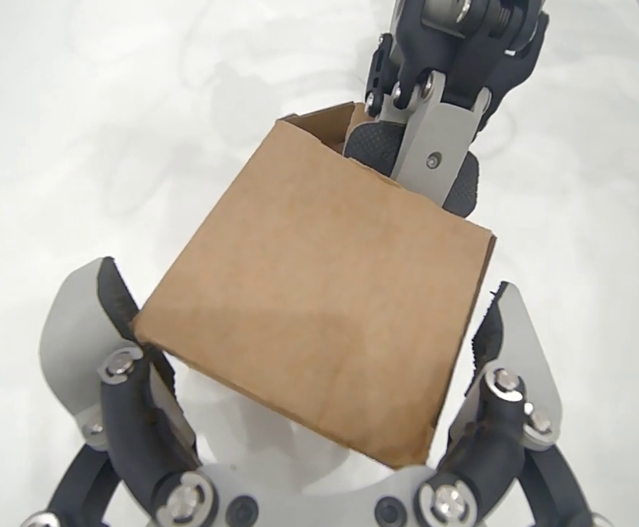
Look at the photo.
Question: How far apart, point to point, are the spot at x=72, y=94 and the spot at x=149, y=358?
1: 3.8 in
2: 1.9 in
3: 16.0 in
4: 7.8 in
Answer: 4

Question: For this image, determine the depth of the spot at x=505, y=235.
1: 16.5 in
2: 8.4 in
3: 32.5 in
Answer: 2

Question: Could you figure out which of the spot at x=149, y=358 and the spot at x=597, y=445 is farther away?
1: the spot at x=149, y=358
2: the spot at x=597, y=445
Answer: 2

